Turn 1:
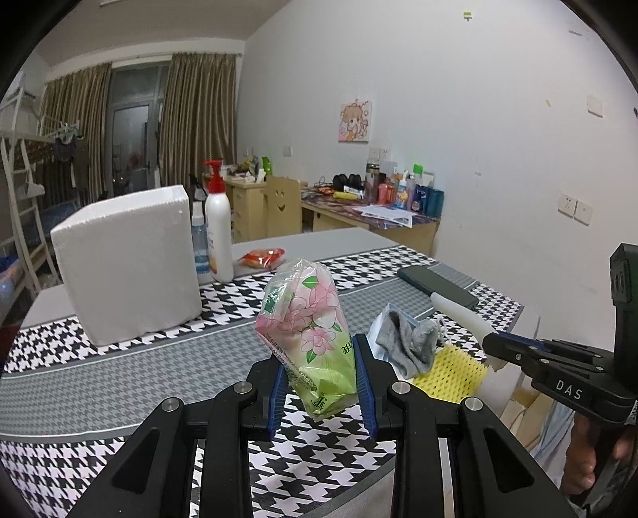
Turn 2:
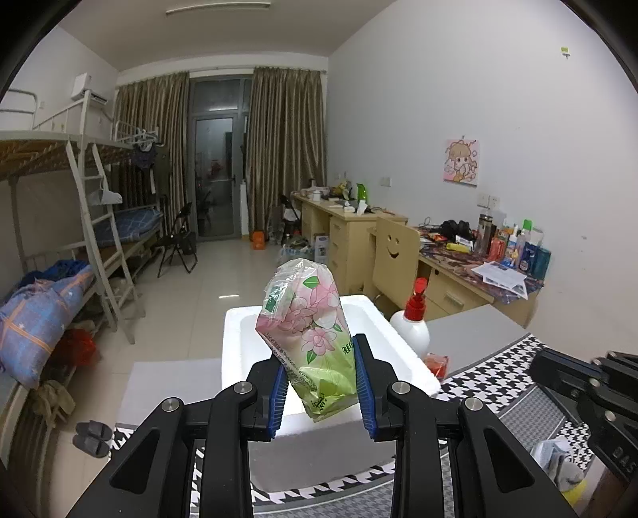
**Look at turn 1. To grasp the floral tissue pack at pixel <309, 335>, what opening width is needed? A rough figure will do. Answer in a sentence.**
The true width of the floral tissue pack at pixel <309, 335> is 0.03 m.

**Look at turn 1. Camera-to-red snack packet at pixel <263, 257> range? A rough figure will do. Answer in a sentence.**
The camera's distance to the red snack packet at pixel <263, 257> comes out to 0.45 m.

